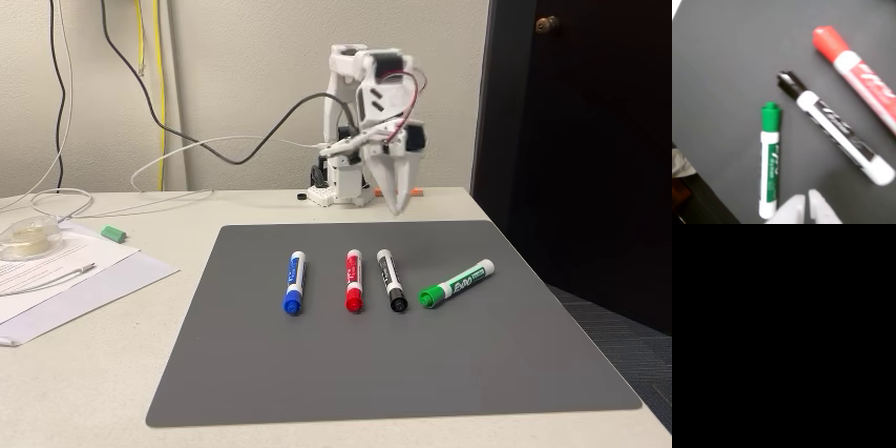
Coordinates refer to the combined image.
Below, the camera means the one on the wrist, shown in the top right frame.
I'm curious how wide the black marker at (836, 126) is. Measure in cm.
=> Close to 1.8 cm.
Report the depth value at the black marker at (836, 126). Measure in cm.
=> About 14.3 cm.
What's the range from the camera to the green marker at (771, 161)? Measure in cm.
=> About 17.1 cm from the camera.
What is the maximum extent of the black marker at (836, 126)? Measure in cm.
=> I'd say 13.3 cm.
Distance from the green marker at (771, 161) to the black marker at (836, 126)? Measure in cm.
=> ~7.8 cm
